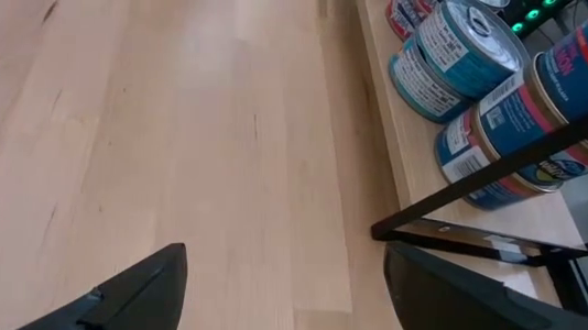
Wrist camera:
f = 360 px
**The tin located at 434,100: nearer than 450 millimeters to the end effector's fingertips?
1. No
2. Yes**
2

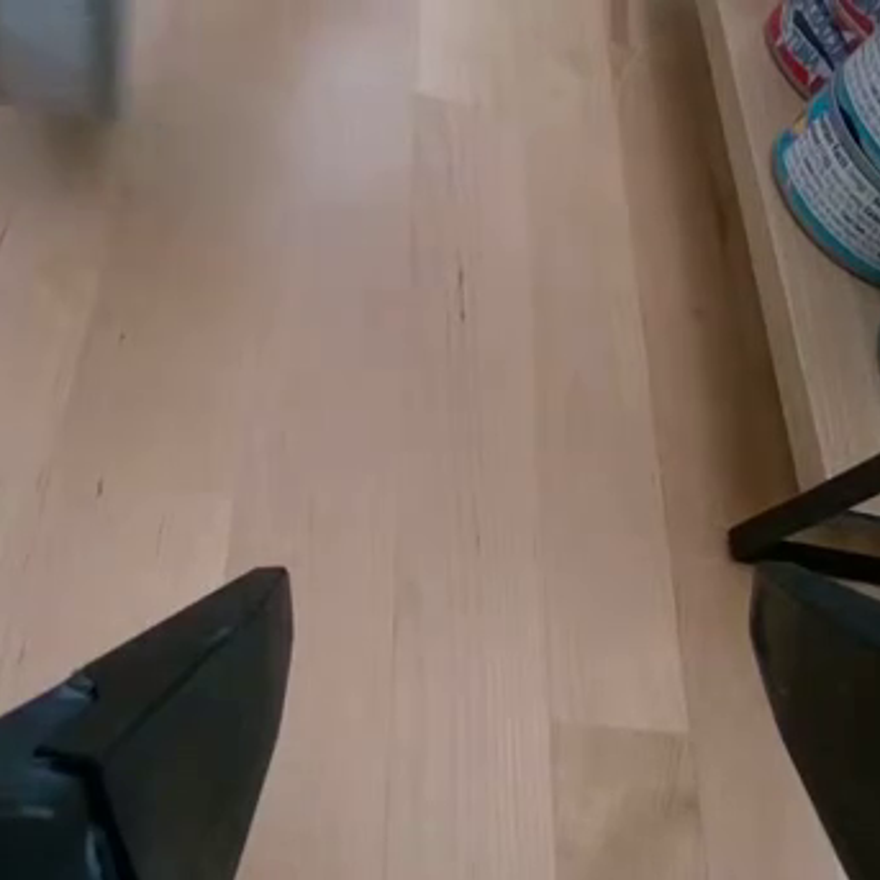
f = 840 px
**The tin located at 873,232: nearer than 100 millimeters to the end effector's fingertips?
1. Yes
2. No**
2

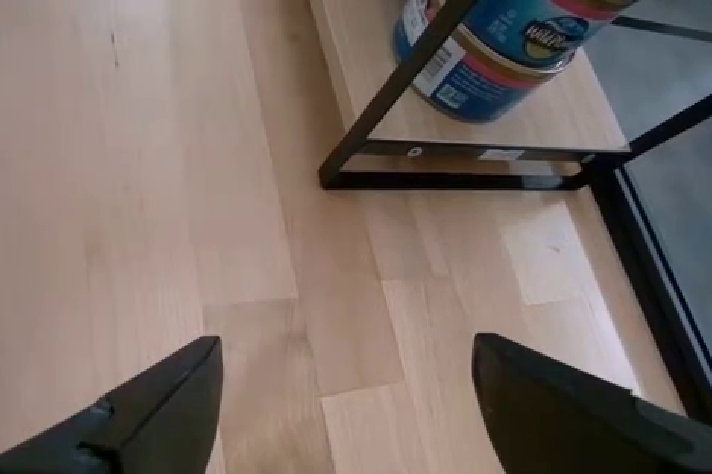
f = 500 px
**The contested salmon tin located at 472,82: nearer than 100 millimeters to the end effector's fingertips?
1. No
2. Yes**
1

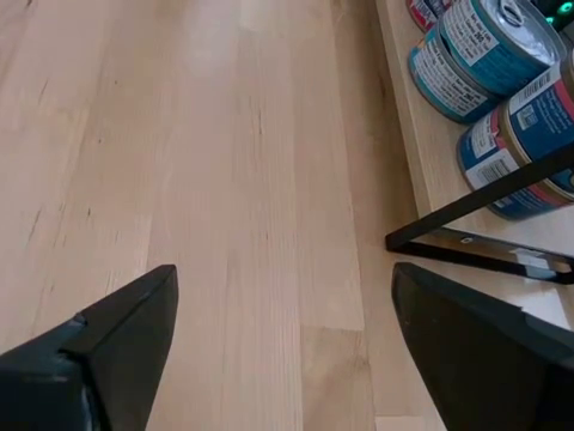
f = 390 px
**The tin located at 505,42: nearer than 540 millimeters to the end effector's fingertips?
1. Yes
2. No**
1

